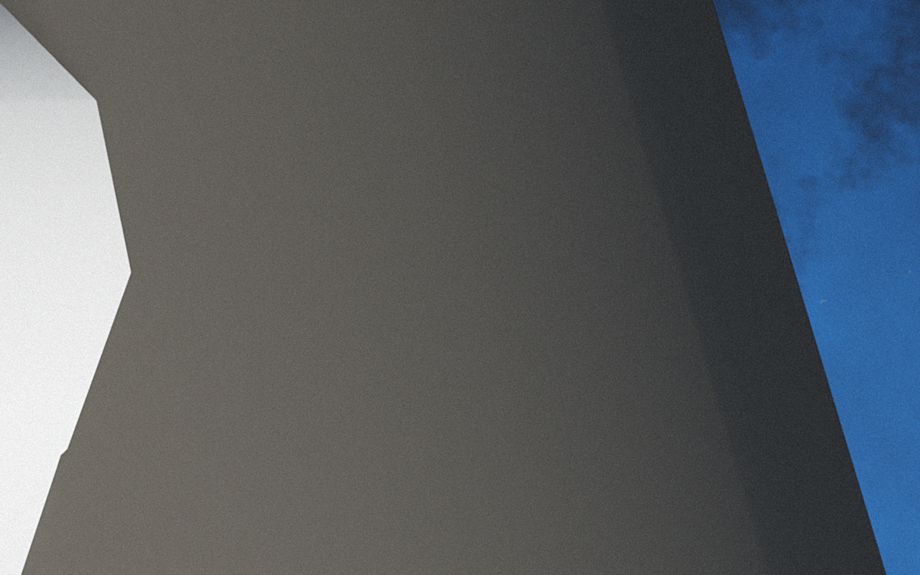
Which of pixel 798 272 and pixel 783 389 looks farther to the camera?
pixel 798 272

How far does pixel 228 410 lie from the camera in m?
0.187

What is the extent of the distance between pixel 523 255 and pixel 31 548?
6.3 cm

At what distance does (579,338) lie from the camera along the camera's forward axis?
0.626 ft

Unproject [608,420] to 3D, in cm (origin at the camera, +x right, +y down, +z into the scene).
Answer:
(1.5, 1.3, 18.9)

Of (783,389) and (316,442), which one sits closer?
(316,442)

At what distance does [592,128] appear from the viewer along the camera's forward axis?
0.198 meters

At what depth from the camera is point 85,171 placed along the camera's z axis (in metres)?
0.194

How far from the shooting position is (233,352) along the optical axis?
0.614 ft

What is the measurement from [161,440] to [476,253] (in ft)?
0.122

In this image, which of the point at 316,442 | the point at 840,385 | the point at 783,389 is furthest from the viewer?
the point at 840,385

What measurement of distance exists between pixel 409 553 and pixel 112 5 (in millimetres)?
65

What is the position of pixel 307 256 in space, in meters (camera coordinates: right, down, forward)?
(-0.015, -0.003, 0.188)

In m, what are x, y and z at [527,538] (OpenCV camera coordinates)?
(0.007, 0.024, 0.183)

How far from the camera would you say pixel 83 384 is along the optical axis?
7.65 inches

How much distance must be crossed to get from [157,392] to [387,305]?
25 mm

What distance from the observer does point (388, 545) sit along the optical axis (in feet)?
0.600

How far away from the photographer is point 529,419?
0.186 m

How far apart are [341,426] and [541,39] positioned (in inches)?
1.85

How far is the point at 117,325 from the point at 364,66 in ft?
0.121

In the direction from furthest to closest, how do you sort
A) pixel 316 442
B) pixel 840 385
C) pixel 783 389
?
pixel 840 385, pixel 783 389, pixel 316 442

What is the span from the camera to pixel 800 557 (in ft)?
0.650

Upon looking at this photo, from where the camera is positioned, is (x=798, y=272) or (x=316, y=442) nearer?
(x=316, y=442)
